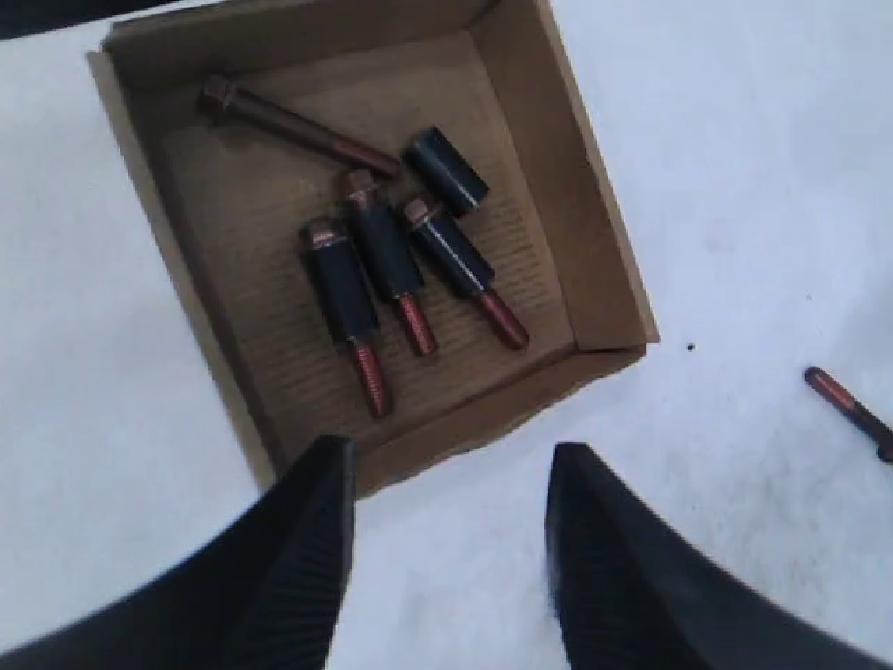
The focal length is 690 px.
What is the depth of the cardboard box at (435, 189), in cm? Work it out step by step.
Actual size: about 15.0 cm
Opposite edges: (175, 282), (592, 134)
Size in pixels = sqrt((592 - 175)^2 + (282 - 134)^2) = 442 px
Depth = focal length * actual size / size in pixels = 690 * 15.0 / 442 = 23.4 cm
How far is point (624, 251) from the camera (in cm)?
25.3
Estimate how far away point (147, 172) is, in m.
0.20
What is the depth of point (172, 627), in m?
0.06
